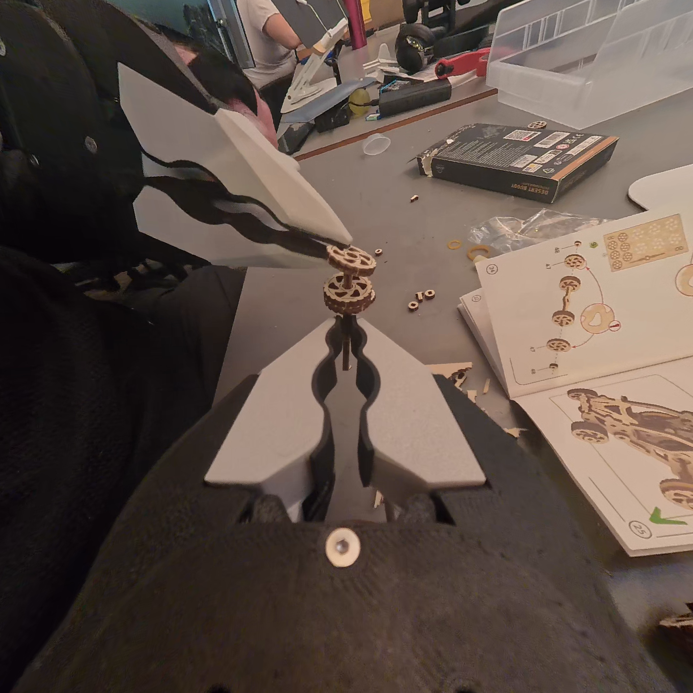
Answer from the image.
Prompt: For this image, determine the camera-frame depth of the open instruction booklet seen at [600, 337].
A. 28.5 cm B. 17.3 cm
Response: B

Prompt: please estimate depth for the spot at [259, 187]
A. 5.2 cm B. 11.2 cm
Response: B

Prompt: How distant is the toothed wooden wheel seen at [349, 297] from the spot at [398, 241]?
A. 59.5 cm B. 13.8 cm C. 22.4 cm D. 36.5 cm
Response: C

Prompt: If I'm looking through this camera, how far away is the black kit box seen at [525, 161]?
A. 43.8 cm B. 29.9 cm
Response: B

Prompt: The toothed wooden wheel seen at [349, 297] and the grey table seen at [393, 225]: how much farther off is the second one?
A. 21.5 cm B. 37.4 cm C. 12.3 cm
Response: A

